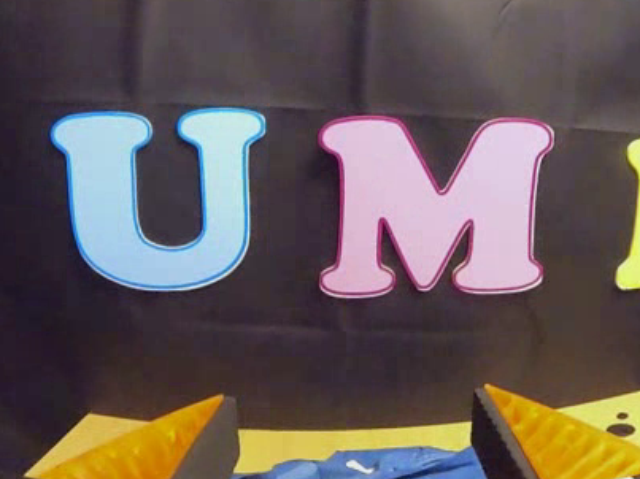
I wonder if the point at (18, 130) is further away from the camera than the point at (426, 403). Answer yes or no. No
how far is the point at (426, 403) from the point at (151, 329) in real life 0.494 m
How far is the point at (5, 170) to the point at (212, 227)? 0.377 m
